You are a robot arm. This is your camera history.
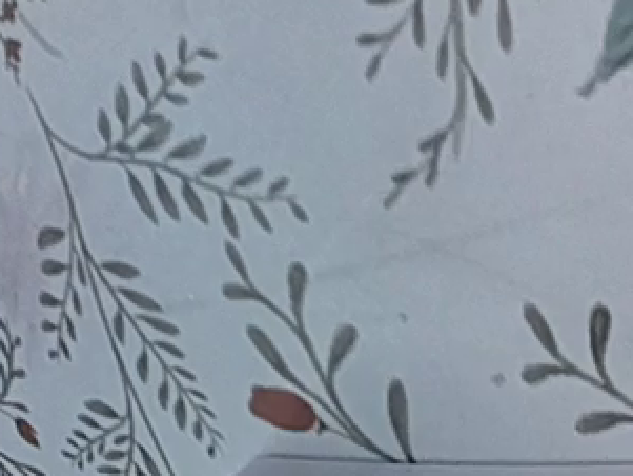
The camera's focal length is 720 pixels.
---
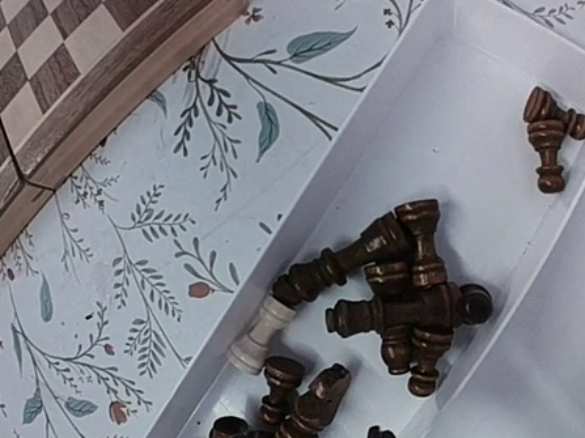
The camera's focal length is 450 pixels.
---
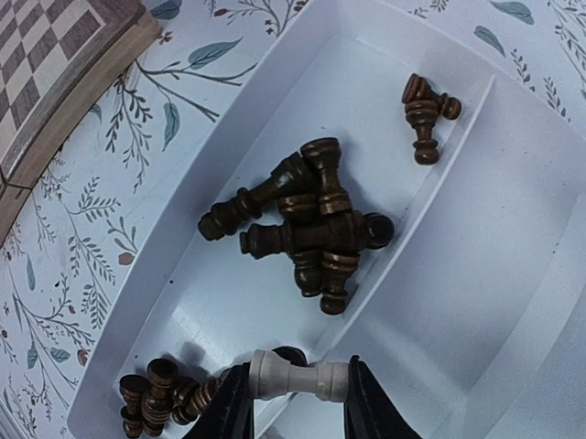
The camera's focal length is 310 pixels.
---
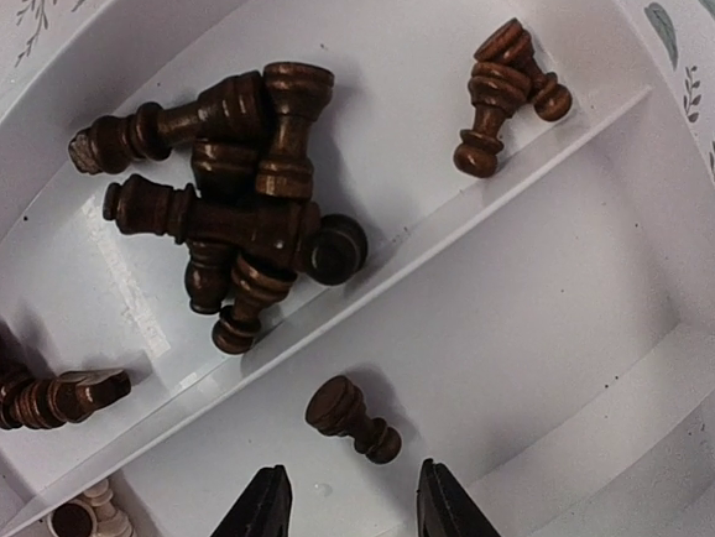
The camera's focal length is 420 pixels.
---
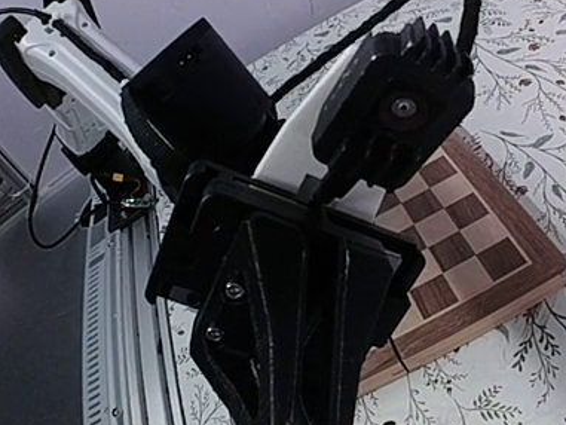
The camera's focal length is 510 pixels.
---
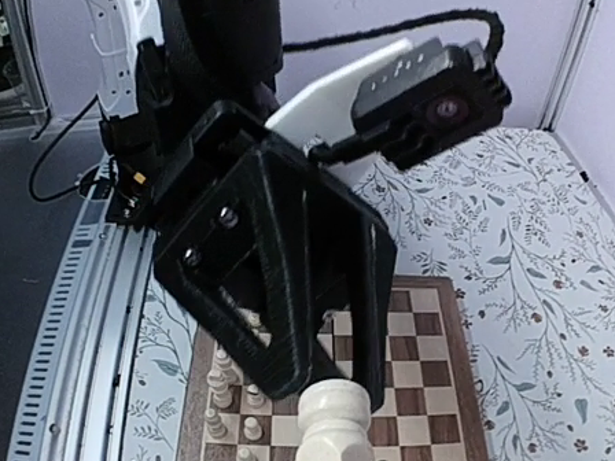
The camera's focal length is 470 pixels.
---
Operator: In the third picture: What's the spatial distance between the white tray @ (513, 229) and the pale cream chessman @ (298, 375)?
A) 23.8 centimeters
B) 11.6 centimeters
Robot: B
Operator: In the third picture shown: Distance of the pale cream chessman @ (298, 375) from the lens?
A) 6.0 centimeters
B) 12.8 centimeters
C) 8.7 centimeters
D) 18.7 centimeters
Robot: C
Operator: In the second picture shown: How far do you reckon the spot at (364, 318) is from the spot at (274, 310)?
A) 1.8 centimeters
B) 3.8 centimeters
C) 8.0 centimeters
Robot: B
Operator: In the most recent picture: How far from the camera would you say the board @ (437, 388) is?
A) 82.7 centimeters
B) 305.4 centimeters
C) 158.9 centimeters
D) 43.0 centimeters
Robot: D
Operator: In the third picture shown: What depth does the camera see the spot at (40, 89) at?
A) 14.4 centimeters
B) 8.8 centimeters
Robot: A
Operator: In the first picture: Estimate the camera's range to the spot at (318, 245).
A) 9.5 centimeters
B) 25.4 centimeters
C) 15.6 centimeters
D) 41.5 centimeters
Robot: A
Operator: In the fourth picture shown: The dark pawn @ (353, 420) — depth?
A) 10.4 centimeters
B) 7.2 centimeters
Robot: A
